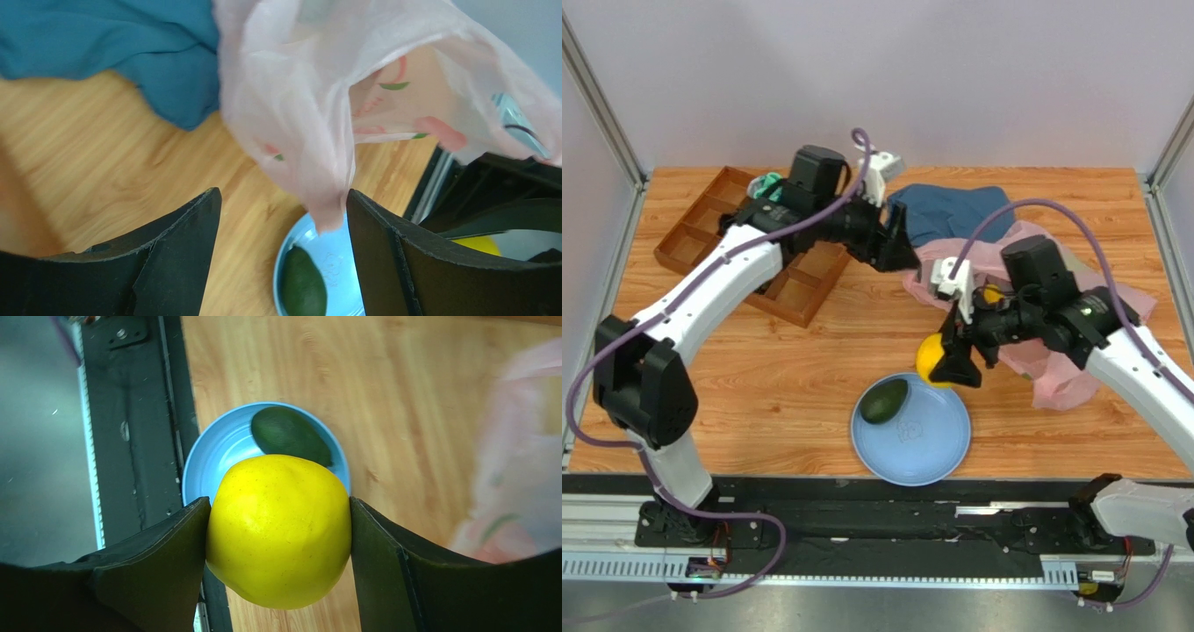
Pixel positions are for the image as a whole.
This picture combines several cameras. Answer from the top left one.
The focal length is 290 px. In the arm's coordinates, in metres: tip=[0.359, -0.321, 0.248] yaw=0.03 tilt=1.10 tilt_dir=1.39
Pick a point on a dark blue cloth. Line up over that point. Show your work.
Dark blue cloth: pixel (99, 40)
Spot straight below the gripper: (214, 205)
Gap right in the picture ≈ -0.136 m
Gap up in the picture ≈ 0.167 m
Picture right, in the arm's axes = (cos(yaw), sin(yaw)) = (cos(0.03), sin(0.03)) = (1.000, 0.030)
Picture up, in the arm's axes = (-sin(yaw), cos(yaw)) = (-0.030, 1.000)
Move = gap right × picture right + gap up × picture up = -0.136 × (1.000, 0.030) + 0.167 × (-0.030, 1.000) = (-0.141, 0.163) m
Target = tip + move = (0.359, -0.321) + (-0.141, 0.163) = (0.218, -0.158) m
Length of the move = √((-0.141)² + 0.163²) = 0.216 m
Already lined up (within 0.02 m)? 0.216 ≥ 0.02, so no
